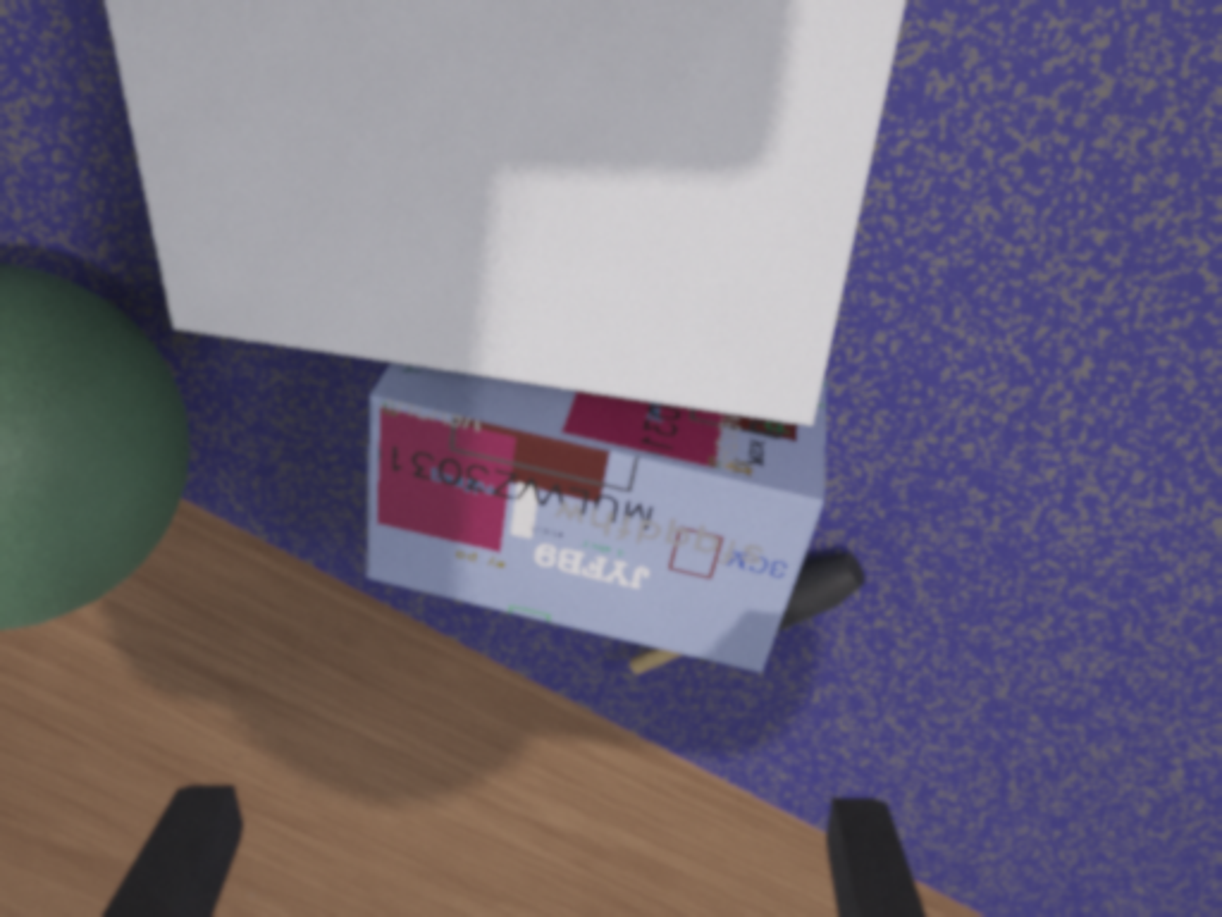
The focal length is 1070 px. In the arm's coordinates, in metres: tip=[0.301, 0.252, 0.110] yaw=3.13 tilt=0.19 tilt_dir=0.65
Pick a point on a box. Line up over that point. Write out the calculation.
Box: pixel (593, 507)
Where the gripper would land: (607, 533)
Offset right in the picture: about -0.002 m
Offset up in the picture: about 0.005 m
Picture right, in the arm's axes = (cos(yaw), sin(yaw)) = (cos(3.13), sin(3.13)) = (-1.000, 0.012)
Picture up, in the arm's axes = (-sin(yaw), cos(yaw)) = (-0.012, -1.000)
Move = offset right * picture right + offset up * picture up = -0.002 * (-1.000, 0.012) + 0.005 * (-0.012, -1.000) = (0.002, -0.005) m
New position = tip + move = (0.301, 0.252) + (0.002, -0.005) = (0.303, 0.247) m
Distance to move = sqrt(0.002^2 + (-0.005)^2) = 0.005 m
Lined up before moving (within 0.02 m)? 0.005 < 0.02, so yes
